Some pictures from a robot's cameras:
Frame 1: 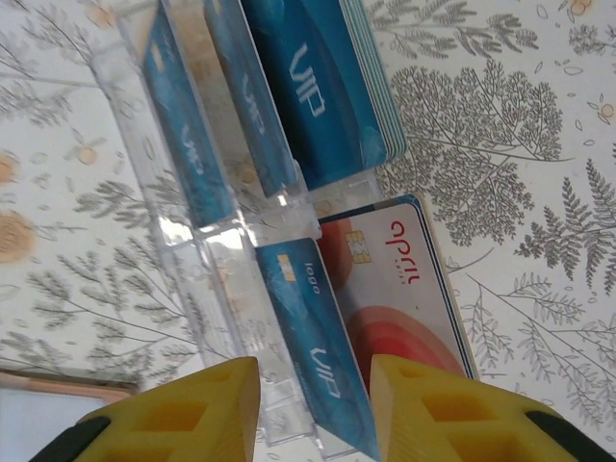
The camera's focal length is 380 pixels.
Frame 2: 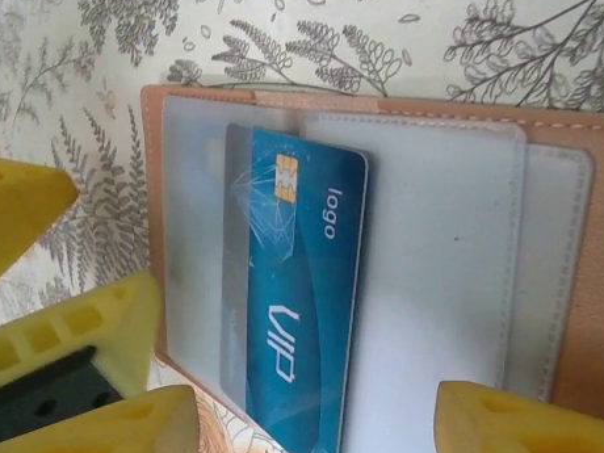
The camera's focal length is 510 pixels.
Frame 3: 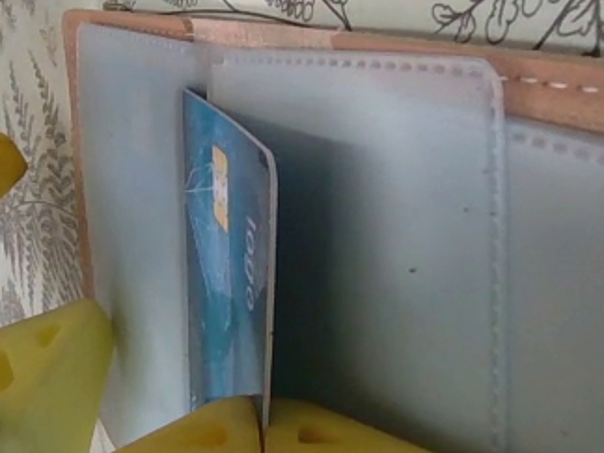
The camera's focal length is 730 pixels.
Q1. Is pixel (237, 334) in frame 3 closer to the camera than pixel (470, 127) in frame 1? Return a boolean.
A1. true

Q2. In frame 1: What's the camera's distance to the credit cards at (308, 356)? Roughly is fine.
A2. 152 millimeters

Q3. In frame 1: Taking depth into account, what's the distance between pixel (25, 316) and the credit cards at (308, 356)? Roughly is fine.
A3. 171 millimeters

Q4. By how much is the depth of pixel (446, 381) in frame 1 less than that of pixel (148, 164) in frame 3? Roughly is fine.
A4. 68 millimeters

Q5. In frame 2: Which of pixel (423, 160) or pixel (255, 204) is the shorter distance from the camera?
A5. pixel (423, 160)

